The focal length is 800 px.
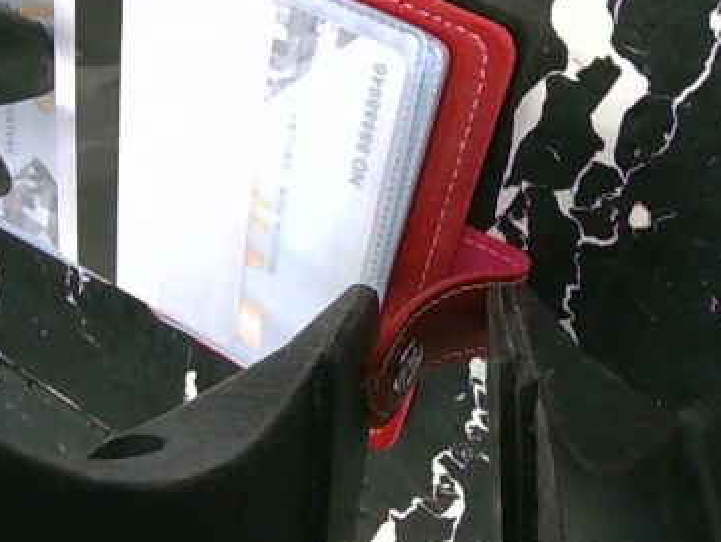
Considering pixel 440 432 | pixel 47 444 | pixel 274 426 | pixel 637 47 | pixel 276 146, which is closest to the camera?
pixel 274 426

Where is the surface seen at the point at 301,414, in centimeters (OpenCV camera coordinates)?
(-0.6, 1.5, 8.8)

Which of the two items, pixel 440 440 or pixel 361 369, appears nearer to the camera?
pixel 361 369

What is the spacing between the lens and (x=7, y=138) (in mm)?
201

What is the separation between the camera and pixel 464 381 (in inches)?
6.82

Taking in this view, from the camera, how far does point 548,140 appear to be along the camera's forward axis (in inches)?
5.41

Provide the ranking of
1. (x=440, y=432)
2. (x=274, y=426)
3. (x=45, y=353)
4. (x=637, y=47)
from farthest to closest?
1. (x=45, y=353)
2. (x=440, y=432)
3. (x=637, y=47)
4. (x=274, y=426)

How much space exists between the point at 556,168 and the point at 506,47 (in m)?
0.024

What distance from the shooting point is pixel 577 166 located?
0.137 metres

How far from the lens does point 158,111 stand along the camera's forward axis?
0.171 meters

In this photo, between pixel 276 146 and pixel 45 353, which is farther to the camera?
pixel 45 353

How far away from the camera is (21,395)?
0.285 metres

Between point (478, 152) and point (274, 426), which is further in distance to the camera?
point (478, 152)

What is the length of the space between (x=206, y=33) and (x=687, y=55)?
9.1cm

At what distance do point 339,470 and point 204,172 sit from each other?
3.50 inches

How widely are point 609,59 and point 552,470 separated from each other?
0.084m

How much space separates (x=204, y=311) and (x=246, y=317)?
1.3 centimetres

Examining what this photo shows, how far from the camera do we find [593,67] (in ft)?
0.418

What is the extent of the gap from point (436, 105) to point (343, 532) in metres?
0.071

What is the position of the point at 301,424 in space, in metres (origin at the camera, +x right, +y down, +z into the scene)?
(-0.006, 0.016, 0.084)

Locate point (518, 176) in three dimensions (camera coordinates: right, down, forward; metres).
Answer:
(0.029, -0.018, 0.144)

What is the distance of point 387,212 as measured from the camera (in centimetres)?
15.0

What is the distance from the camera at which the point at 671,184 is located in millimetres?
129
